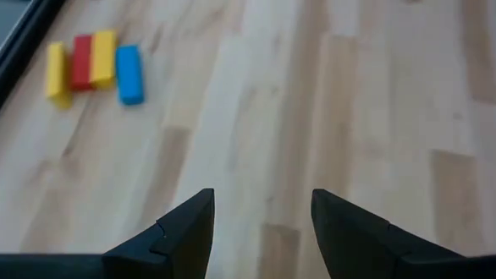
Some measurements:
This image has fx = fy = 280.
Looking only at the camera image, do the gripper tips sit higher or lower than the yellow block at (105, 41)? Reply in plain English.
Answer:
In the camera image, the gripper tips appear lower than the yellow block at (105, 41).
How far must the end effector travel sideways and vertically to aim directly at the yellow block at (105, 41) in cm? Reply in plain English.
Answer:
17.3 centimeters left and 7.3 centimeters up.
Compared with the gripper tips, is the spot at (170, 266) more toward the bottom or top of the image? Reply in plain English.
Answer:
The spot at (170, 266) is closer to the bottom edge than the gripper tips.
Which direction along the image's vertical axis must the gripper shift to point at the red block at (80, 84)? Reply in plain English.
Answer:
Should be up.
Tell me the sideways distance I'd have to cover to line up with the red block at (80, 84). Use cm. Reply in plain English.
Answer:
It's 19.3 centimeters left.
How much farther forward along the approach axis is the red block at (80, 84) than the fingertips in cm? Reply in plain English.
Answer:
The red block at (80, 84): 22.6 centimeters.
